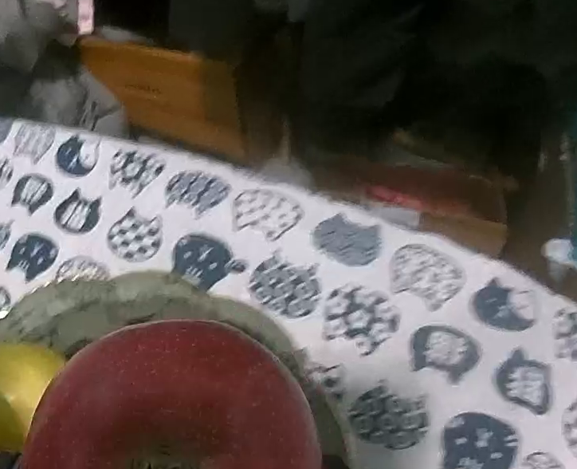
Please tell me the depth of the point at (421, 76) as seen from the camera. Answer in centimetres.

53.1 centimetres

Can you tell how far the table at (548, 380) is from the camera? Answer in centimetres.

23.0 centimetres

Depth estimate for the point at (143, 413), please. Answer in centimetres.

7.7 centimetres

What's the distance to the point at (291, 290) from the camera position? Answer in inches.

11.1 inches

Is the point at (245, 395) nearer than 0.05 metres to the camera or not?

No

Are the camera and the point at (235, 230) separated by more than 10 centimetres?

Yes

